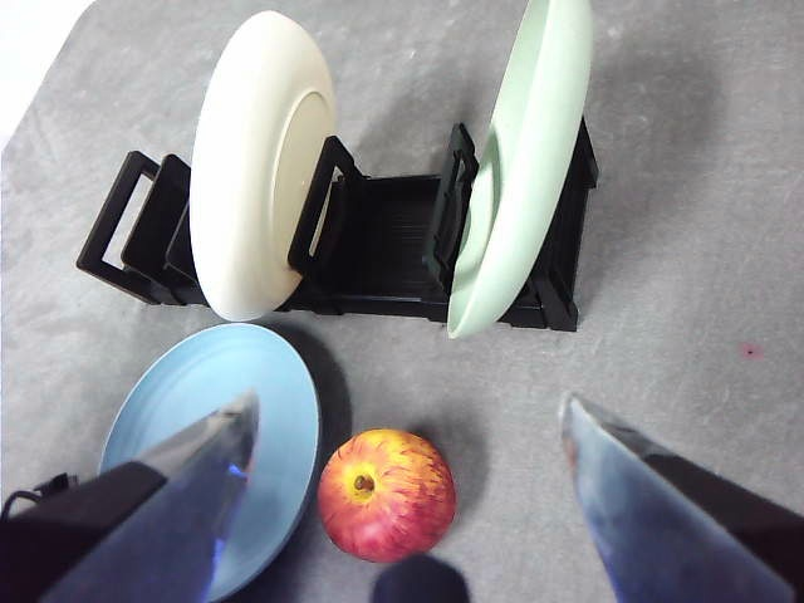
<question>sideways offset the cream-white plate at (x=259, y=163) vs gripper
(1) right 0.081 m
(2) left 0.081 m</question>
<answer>(2)</answer>
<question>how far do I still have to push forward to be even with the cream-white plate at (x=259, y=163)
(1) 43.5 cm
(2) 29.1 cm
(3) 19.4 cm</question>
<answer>(3)</answer>
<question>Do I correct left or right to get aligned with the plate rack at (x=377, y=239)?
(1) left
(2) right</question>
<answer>(1)</answer>
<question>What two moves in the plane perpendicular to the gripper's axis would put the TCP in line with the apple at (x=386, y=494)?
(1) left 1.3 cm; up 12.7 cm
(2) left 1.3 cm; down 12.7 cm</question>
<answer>(2)</answer>
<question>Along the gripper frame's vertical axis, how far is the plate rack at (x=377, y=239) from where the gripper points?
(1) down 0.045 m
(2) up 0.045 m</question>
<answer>(1)</answer>
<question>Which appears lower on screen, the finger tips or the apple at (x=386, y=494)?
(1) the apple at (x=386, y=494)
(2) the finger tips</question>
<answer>(1)</answer>
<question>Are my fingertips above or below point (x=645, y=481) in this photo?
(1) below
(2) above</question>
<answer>(2)</answer>
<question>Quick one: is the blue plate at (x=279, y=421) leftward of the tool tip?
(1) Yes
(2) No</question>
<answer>(1)</answer>
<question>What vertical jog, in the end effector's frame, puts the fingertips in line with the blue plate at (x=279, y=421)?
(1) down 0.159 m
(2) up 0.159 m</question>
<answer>(1)</answer>
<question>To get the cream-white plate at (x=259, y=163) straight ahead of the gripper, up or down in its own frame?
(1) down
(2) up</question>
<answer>(2)</answer>
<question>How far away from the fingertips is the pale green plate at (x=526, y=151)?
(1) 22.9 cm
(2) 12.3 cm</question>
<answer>(2)</answer>
